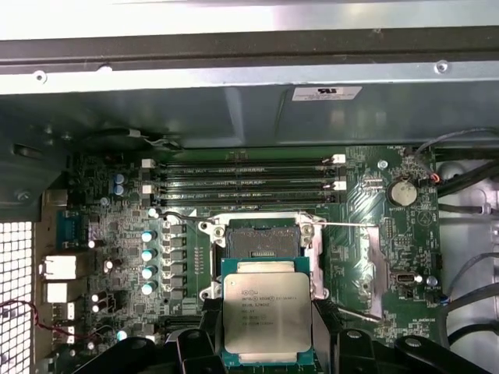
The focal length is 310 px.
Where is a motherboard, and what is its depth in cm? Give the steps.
Pixel: (153, 220)
Edge pixels: (50, 259), (438, 240)
Size in pixels = sqrt((438 - 50)**2 + (259 - 240)**2) = 388 px
Actual size ~ 29.9 cm
Depth = focal length * actual size / size in pixels = 310 * 29.9 / 388 = 23.9 cm
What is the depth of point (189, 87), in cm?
10.7
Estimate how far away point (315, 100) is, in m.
0.152
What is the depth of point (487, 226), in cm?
26.0
